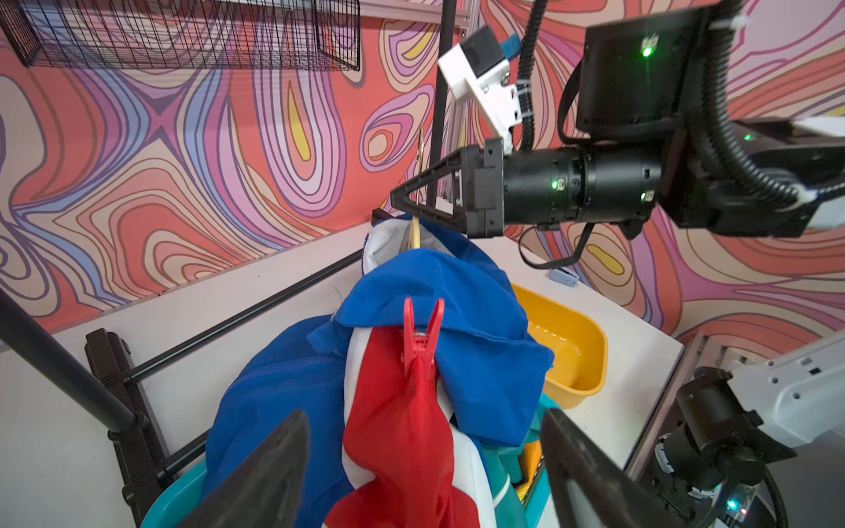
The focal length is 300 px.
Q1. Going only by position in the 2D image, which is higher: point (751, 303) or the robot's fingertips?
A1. point (751, 303)

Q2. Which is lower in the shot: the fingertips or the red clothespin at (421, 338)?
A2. the fingertips

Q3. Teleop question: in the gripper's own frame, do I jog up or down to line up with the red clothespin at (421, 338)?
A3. down

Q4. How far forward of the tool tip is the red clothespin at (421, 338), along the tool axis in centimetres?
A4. 9.4

